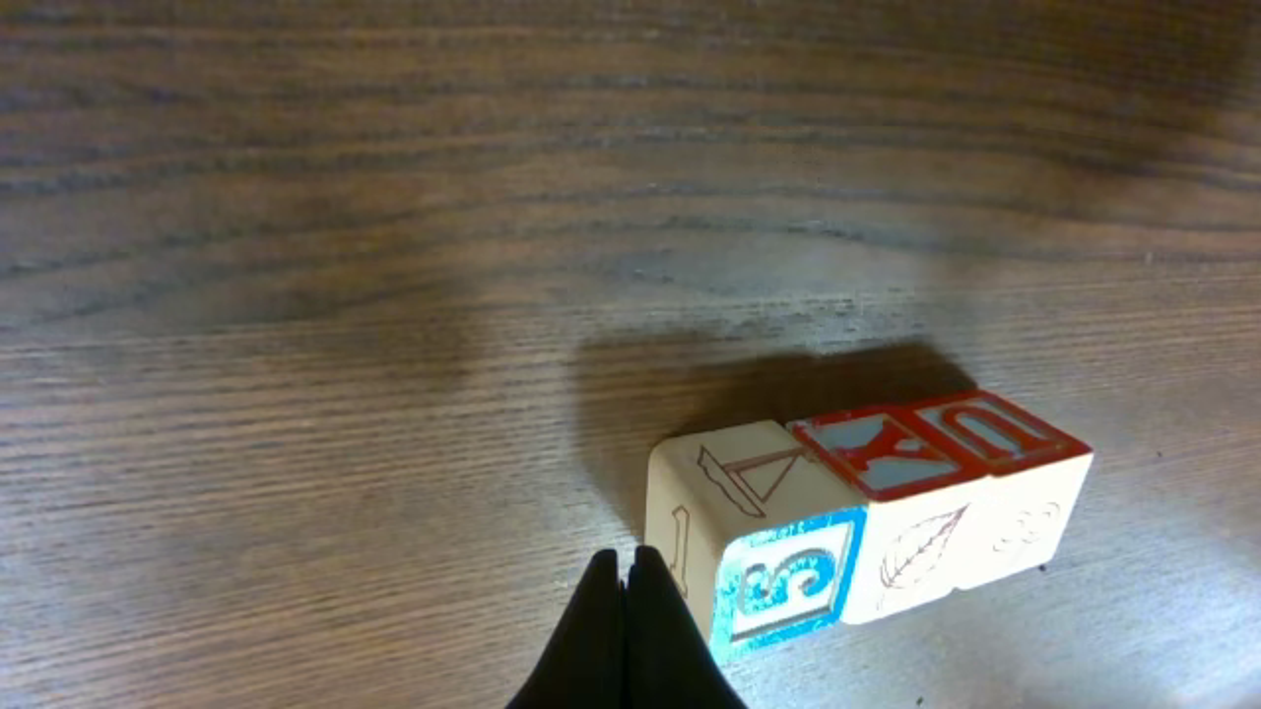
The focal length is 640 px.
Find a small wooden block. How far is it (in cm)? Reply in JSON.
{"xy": [755, 515], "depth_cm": 11.2}
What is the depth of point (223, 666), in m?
0.115
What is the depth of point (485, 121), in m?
0.094
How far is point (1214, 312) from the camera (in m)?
0.188
